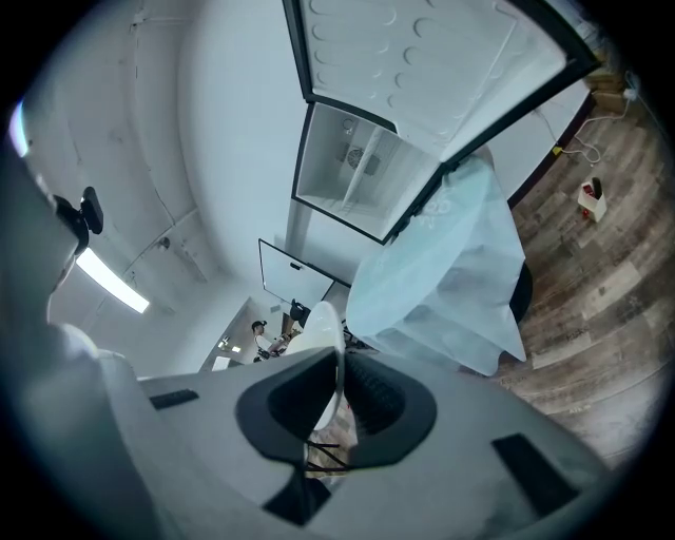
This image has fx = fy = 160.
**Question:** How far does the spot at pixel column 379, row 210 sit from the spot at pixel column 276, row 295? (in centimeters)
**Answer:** 196 cm

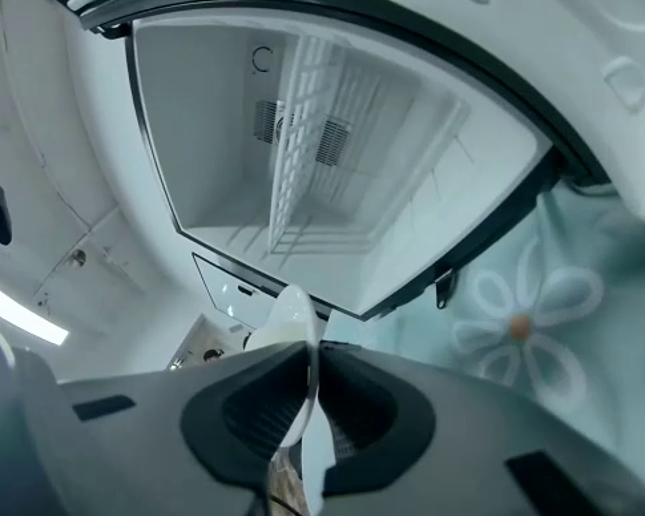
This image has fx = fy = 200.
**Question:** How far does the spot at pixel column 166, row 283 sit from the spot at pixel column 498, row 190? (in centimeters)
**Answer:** 330 cm

